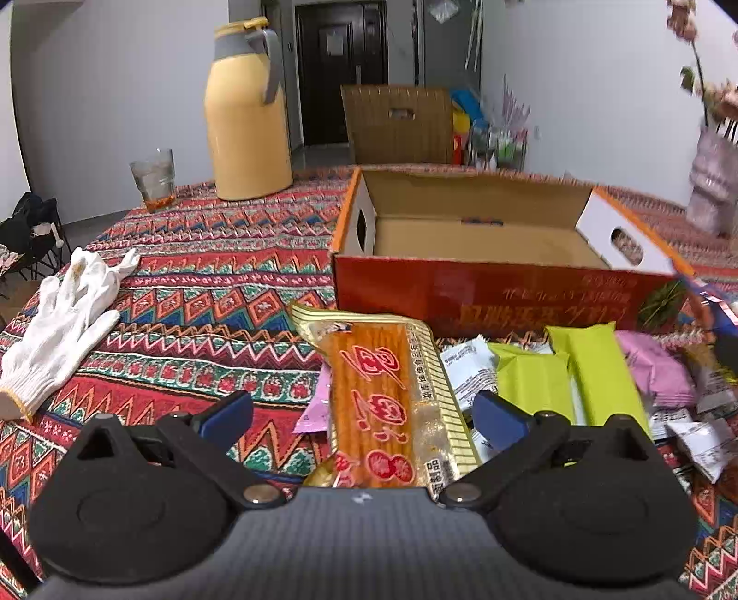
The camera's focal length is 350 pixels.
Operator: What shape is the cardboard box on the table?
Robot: The cardboard box is rectangular.
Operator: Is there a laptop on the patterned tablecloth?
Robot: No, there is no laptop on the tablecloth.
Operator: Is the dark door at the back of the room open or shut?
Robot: Shut
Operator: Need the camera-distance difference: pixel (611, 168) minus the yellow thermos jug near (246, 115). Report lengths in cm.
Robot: 54.5 cm
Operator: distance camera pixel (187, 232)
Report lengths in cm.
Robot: 43.7 cm
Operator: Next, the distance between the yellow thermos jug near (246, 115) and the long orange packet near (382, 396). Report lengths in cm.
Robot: 48.3 cm
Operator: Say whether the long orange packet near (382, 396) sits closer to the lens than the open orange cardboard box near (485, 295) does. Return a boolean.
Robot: True
